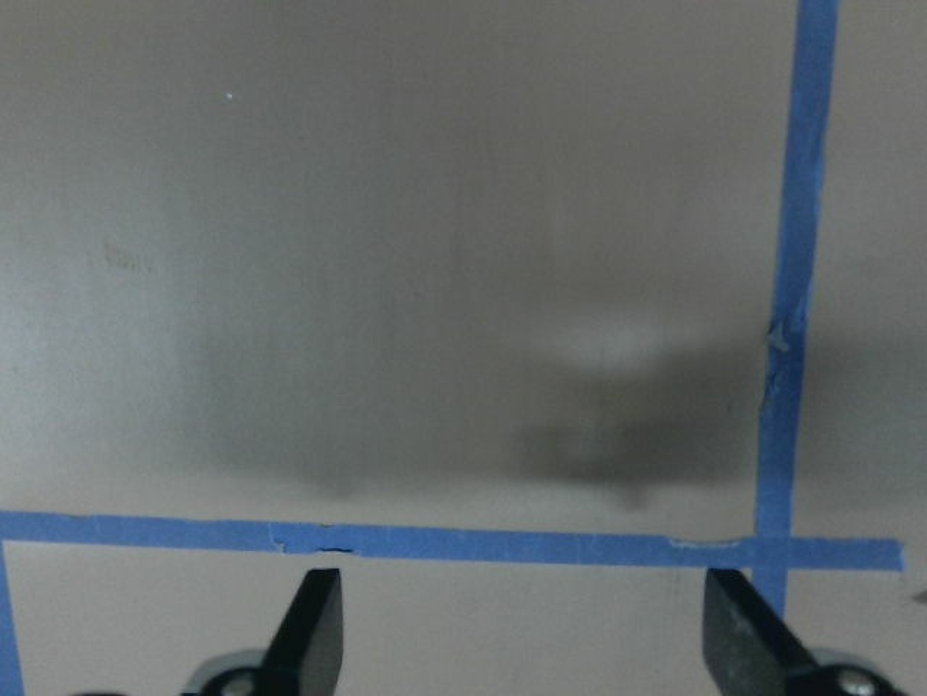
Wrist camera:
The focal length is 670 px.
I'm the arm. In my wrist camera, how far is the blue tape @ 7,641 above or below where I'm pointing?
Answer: down 4.3 cm
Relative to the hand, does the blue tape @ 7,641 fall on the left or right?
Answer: left
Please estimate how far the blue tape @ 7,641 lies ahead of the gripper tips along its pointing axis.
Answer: 5.3 cm
